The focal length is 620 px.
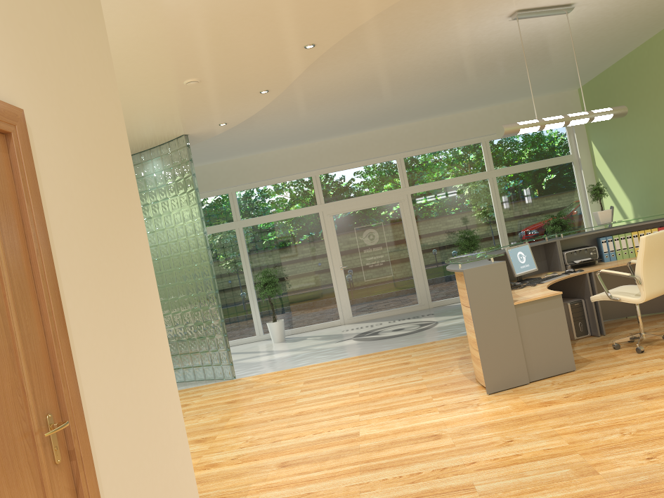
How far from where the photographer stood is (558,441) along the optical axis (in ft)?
12.8

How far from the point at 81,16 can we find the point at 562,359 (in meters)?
4.55

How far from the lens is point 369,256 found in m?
11.9

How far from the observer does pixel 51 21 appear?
8.18ft

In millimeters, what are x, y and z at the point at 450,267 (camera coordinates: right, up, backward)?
(1106, -177, -5795)

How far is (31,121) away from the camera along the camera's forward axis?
2164 mm

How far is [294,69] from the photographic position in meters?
6.41

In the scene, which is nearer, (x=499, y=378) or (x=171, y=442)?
(x=171, y=442)

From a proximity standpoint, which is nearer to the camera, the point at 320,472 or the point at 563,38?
the point at 320,472

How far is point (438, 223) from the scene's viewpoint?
11840 millimetres

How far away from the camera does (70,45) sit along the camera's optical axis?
2635 mm

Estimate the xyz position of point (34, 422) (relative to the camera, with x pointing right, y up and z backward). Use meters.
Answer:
(-0.87, -0.51, -1.83)

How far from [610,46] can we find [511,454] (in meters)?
7.00

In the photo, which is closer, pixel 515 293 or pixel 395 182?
pixel 515 293

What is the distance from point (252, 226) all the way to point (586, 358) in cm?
746

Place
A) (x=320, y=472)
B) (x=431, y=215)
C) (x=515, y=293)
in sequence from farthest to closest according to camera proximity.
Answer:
(x=431, y=215) > (x=515, y=293) > (x=320, y=472)

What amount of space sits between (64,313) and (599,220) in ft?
21.4

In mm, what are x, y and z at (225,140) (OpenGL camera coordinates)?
(-1695, 1740, -9975)

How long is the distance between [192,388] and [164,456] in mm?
5710

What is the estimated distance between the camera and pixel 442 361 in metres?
6.92

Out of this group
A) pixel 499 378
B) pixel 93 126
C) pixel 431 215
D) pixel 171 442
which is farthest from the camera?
pixel 431 215

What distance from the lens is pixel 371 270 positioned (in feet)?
39.0

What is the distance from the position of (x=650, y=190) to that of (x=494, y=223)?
2.91 metres
